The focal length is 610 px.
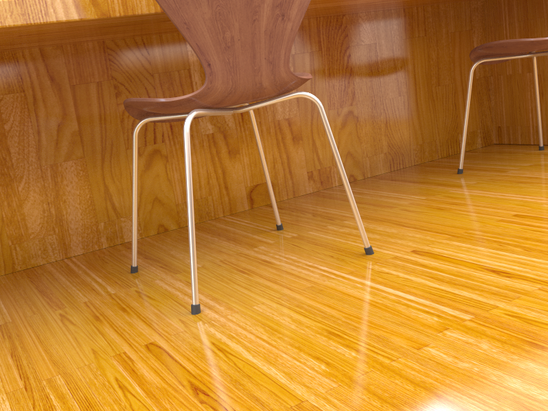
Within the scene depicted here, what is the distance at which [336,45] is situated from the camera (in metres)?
2.01

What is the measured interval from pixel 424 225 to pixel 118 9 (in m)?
0.84

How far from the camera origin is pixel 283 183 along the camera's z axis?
6.43ft

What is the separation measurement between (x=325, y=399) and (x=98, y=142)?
111cm

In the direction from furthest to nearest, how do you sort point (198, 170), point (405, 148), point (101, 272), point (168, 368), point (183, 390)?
point (405, 148), point (198, 170), point (101, 272), point (168, 368), point (183, 390)

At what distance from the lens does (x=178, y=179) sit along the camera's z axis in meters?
1.77

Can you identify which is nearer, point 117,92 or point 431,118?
point 117,92

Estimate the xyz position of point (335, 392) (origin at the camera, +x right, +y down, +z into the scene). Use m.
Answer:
(0.08, 0.24, 0.77)

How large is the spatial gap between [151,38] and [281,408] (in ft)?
4.02

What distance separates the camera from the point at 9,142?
1518 mm

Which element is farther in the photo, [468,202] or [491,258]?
[468,202]

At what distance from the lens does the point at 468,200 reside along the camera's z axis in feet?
5.35

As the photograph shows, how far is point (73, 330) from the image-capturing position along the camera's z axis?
1.10 metres

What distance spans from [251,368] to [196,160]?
3.33 feet

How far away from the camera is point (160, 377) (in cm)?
88

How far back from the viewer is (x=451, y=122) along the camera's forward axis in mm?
2317

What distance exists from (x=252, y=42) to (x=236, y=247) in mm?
551

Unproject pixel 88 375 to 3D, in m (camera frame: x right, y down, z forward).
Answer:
(-0.28, 0.26, 0.91)

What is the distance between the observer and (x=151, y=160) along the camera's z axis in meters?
1.72

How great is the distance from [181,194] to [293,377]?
103 centimetres

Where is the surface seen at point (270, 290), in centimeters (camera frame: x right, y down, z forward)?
(-1, 16, 117)

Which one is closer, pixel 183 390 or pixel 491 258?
pixel 183 390

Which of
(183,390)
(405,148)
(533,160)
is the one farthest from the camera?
(405,148)
